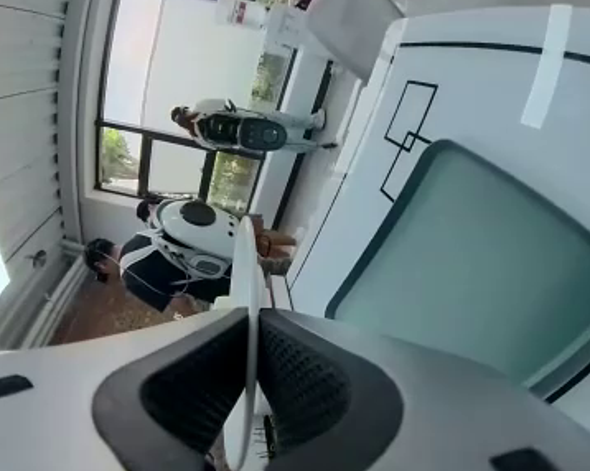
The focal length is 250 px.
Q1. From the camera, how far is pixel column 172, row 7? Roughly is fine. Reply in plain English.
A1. From the viewpoint of this photo, pixel column 172, row 7 is 6 feet away.

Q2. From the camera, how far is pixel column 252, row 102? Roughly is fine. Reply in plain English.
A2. From the viewpoint of this photo, pixel column 252, row 102 is 9 feet away.

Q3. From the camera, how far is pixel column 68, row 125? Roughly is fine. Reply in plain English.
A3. From the viewpoint of this photo, pixel column 68, row 125 is 6 feet away.

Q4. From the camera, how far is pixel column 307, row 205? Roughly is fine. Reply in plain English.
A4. From the viewpoint of this photo, pixel column 307, row 205 is 9 feet away.

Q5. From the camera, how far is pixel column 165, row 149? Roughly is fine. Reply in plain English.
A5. From the viewpoint of this photo, pixel column 165, row 149 is 9 feet away.

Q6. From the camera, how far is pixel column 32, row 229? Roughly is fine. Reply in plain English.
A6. From the viewpoint of this photo, pixel column 32, row 229 is 6 feet away.

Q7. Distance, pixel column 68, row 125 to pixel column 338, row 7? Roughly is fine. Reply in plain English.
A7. A straight line from pixel column 68, row 125 to pixel column 338, row 7 would be 10 feet long.

